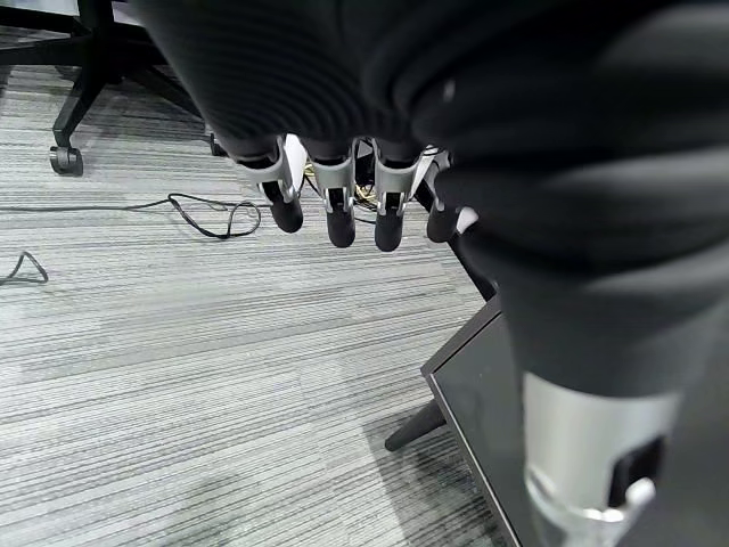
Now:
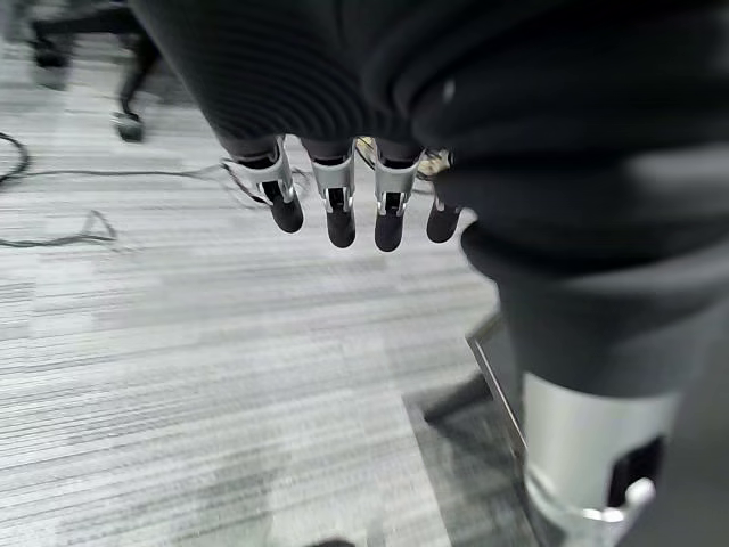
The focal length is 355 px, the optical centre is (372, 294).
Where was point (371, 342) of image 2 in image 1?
[330, 373]
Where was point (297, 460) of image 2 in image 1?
[257, 506]
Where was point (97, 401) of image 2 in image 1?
[27, 463]
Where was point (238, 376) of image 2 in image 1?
[188, 421]
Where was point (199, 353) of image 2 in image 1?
[145, 399]
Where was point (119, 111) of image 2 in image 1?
[54, 143]
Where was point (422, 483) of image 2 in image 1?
[386, 512]
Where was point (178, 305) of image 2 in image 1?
[119, 349]
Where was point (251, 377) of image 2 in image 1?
[202, 421]
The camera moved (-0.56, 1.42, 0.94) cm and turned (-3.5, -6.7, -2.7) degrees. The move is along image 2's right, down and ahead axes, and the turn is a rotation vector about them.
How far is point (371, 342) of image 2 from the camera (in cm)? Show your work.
In image 1: (330, 373)
Lens distortion: small
With the camera's turn undone = (330, 373) rotated by (3.5, 6.7, 2.7) degrees = (369, 349)
Disparity in y = 349 − 342 = 7 px, too small to triangulate
Estimated depth ≈ 69.0 cm
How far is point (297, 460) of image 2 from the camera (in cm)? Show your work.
In image 1: (257, 506)
Lens distortion: small
With the camera's turn undone = (257, 506) rotated by (3.5, 6.7, 2.7) degrees = (296, 467)
Disparity in y = 467 − 460 = 7 px, too small to triangulate
Estimated depth ≈ 53.2 cm
